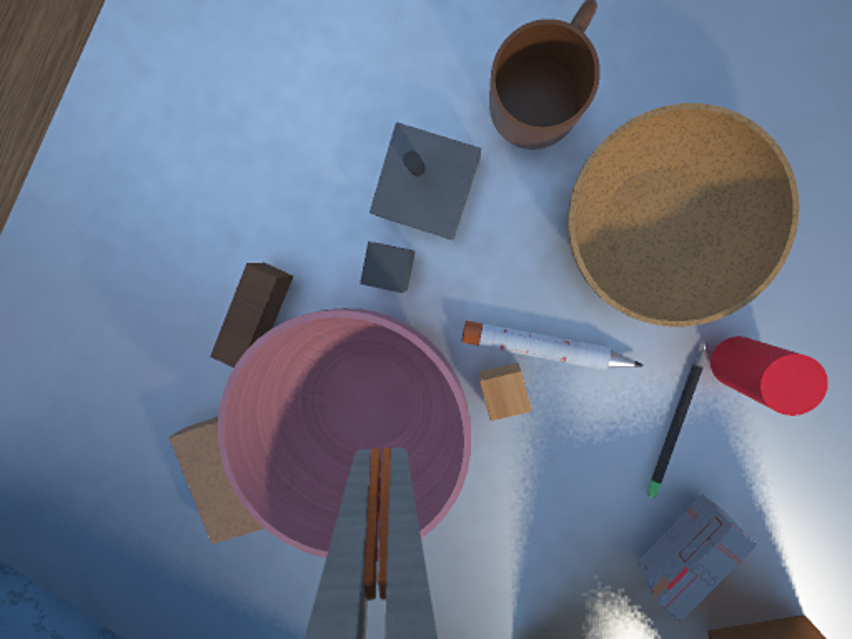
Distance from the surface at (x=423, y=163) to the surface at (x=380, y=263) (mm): 79
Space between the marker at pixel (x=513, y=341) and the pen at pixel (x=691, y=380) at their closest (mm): 38
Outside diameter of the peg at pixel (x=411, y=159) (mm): 12
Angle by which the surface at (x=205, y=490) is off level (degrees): 0
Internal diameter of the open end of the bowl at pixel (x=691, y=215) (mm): 142
